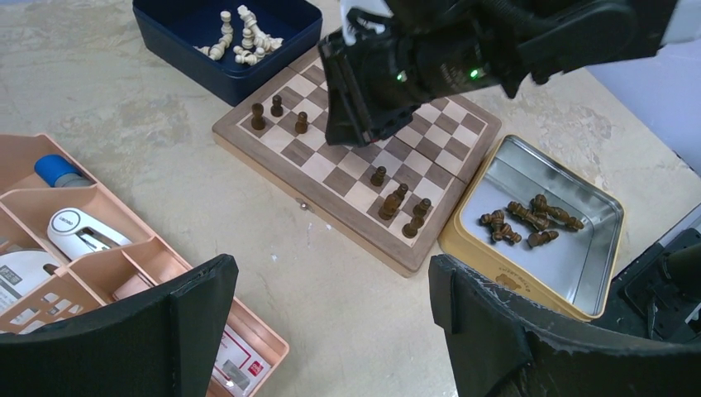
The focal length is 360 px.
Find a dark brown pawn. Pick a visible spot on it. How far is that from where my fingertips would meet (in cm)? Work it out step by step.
Where the fingertips would meet: pixel (337, 262), depth ~ 14.8 cm
Dark brown pawn: pixel (256, 109), depth ~ 40.1 cm
Forward = object depth - fingertip depth = 40.1 - 14.8 = 25.3 cm
Right of the fingertips ~ -10.4 cm
Down from the fingertips ~ -12.9 cm
Distance = sqrt(forward**2 + right**2 + down**2) = sqrt(25.3**2 + (-10.4)**2 + (-12.9)**2) = 30.2 cm
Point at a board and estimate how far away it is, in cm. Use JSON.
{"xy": [434, 152], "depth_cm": 46.7}
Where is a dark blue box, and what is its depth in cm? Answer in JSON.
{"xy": [178, 22], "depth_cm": 50.9}
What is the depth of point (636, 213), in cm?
53.2
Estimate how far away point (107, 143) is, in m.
0.40
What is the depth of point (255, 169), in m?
0.42
